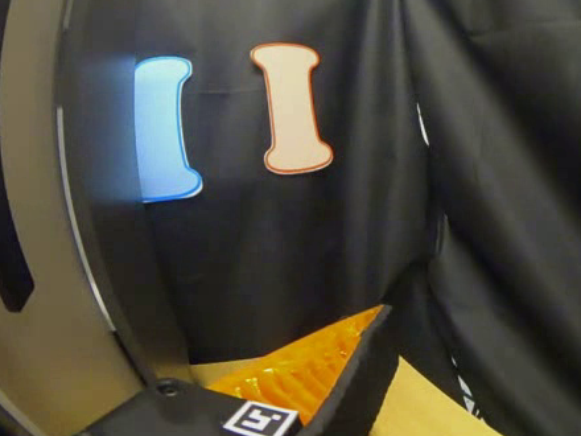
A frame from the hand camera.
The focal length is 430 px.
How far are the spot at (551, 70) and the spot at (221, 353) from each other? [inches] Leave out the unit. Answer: 36.5
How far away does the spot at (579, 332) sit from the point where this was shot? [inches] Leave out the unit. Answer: 25.4
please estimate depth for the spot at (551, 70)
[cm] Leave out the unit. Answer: 58.1
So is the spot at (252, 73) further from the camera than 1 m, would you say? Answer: no
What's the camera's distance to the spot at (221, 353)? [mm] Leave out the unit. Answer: 885
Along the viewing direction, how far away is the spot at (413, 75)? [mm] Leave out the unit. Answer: 921
